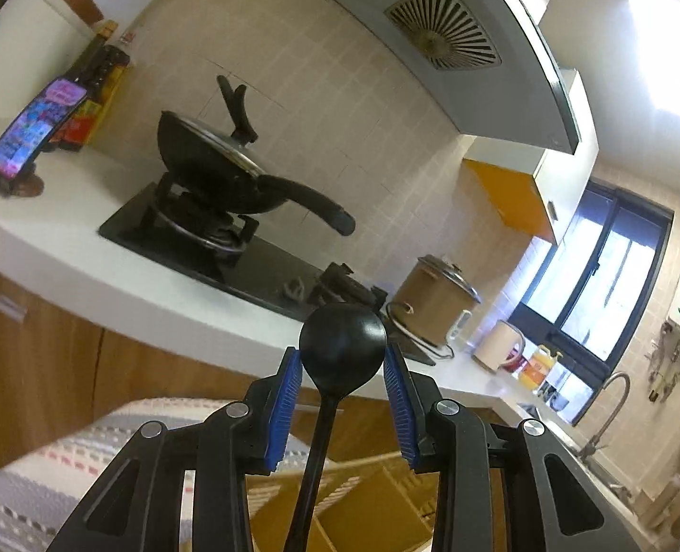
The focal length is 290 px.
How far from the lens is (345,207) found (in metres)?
0.949

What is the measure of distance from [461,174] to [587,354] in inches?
44.40

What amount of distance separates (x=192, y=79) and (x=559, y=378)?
1931 mm

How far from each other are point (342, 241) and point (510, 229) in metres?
0.968

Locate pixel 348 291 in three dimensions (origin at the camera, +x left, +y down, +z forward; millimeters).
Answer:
(-21, 37, 712)

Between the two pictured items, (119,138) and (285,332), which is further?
(119,138)

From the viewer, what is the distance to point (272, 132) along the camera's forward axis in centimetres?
74.5

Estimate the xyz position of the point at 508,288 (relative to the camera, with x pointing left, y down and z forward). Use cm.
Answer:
(-84.8, 5.8, 129.5)

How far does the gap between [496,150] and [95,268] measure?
1237 mm

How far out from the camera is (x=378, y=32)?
2.272 feet

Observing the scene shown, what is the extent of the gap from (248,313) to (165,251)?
0.460ft

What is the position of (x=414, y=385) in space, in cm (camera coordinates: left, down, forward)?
(-2.5, 3.7, 9.1)

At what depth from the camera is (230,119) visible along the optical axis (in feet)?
2.213

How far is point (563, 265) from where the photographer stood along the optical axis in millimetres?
1461

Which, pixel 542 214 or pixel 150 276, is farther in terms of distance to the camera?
pixel 542 214

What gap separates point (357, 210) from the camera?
97.4 centimetres

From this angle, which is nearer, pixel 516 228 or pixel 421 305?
pixel 421 305

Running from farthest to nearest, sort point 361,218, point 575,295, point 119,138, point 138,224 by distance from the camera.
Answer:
1. point 575,295
2. point 361,218
3. point 119,138
4. point 138,224

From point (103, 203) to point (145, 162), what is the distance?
39.5 cm

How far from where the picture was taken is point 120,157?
571 mm

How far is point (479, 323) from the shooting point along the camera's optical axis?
1307 mm

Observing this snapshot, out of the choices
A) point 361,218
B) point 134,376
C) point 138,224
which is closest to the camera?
point 134,376

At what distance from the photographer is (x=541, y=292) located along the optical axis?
148.6 centimetres
